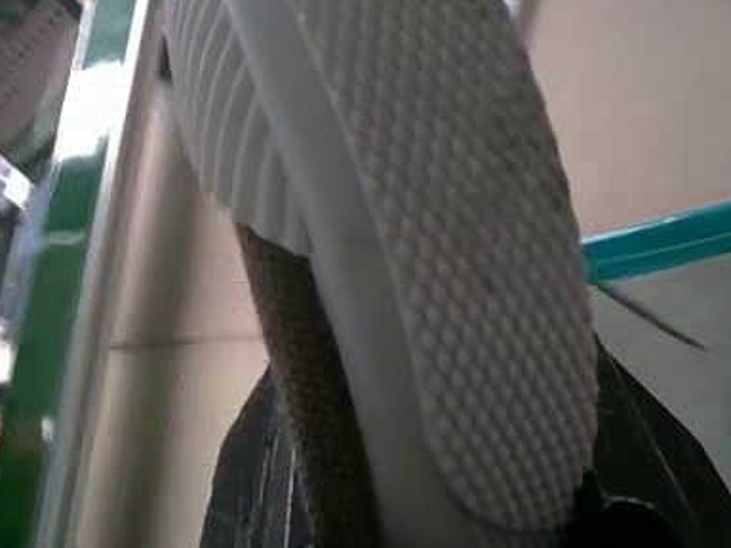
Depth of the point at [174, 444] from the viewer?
46.0 cm
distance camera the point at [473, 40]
6.3 cm
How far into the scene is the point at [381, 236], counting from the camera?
5.9 cm
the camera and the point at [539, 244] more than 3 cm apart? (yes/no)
yes
